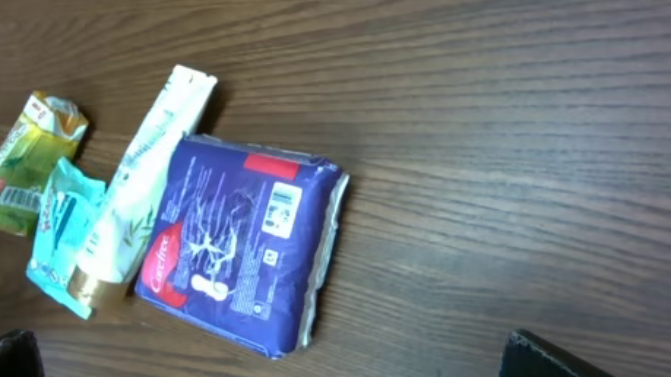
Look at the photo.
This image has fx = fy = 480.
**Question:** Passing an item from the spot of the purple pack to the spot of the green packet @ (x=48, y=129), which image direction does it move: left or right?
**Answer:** Left

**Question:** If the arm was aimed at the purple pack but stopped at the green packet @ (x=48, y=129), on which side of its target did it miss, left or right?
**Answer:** Left

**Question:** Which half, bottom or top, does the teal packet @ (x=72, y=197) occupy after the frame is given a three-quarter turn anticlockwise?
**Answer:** Top

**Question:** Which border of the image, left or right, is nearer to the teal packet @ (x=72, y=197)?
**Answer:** Left

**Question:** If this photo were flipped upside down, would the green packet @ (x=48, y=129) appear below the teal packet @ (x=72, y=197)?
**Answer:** Yes

